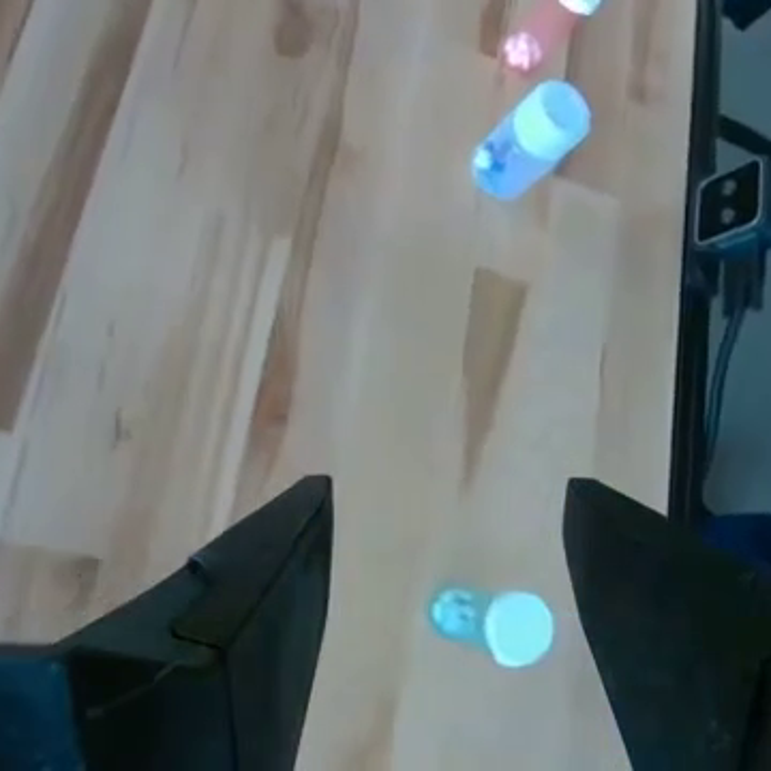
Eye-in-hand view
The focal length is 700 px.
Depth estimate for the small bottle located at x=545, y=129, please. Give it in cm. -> 31.4 cm
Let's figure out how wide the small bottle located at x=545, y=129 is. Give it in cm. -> 3.2 cm
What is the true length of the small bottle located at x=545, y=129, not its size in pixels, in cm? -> 6.8 cm
